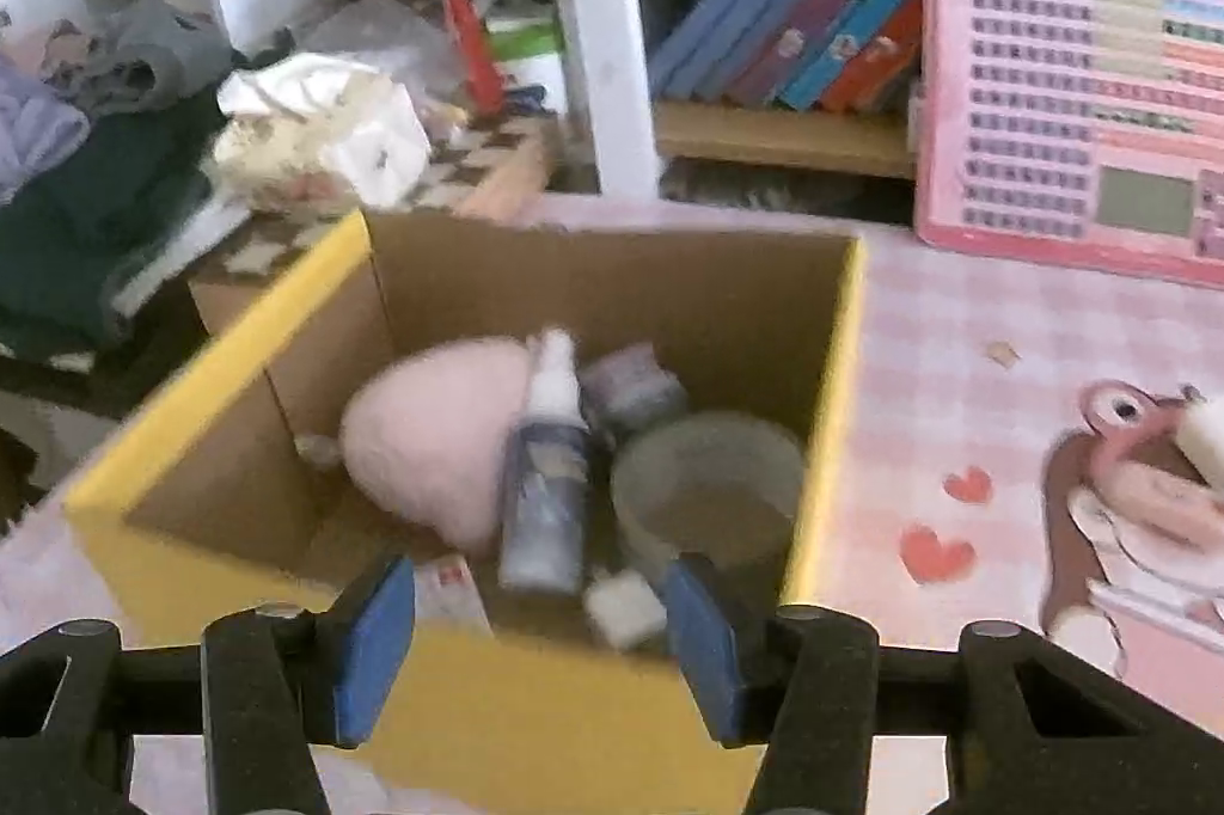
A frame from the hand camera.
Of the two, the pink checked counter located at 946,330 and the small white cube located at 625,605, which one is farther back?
pink checked counter

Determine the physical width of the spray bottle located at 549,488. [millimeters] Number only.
36

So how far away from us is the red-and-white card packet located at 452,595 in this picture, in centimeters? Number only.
35.9

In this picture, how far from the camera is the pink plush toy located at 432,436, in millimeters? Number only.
367

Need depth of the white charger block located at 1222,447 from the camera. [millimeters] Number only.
332

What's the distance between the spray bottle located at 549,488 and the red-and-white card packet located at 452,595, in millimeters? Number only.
60

